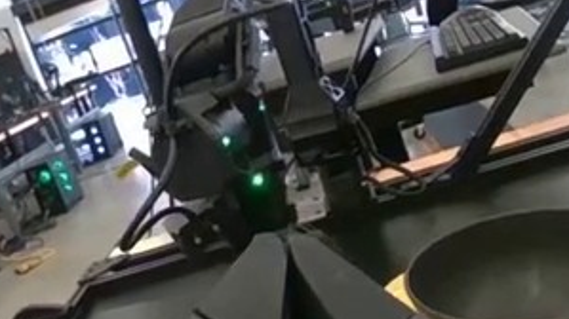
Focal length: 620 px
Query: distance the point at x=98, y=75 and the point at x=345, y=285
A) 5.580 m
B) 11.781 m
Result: A
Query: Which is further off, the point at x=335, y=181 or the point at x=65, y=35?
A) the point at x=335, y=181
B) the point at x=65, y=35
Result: B
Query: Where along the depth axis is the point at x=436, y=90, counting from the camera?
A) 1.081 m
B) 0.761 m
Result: A
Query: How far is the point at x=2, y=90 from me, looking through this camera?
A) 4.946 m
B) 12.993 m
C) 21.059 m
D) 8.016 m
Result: A
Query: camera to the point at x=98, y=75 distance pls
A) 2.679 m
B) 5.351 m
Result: B
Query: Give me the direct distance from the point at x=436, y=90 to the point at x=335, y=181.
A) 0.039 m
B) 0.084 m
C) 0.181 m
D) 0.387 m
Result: D
